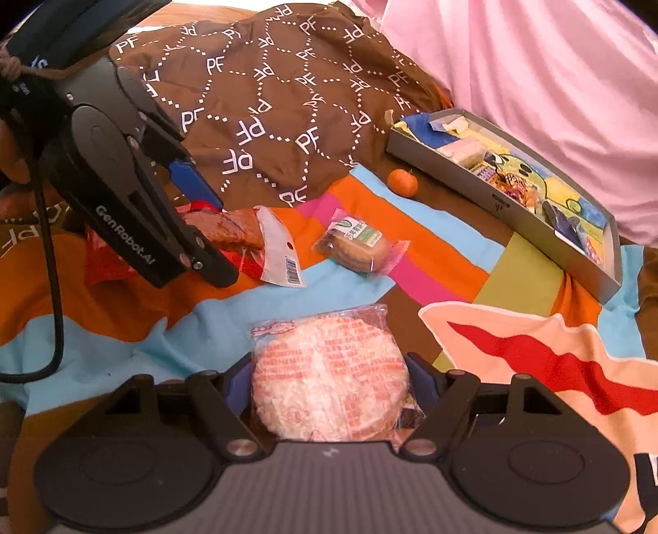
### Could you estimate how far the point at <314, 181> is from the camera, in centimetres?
Approximately 31.4 centimetres.

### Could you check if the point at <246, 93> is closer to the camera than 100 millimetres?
no

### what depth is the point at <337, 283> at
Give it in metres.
Looks like 0.233 metres.

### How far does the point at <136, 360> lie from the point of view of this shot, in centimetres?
Looks like 13.5 centimetres.

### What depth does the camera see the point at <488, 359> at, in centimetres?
The depth is 21.5 centimetres.

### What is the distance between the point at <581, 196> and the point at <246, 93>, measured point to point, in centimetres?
Around 56.0 centimetres.

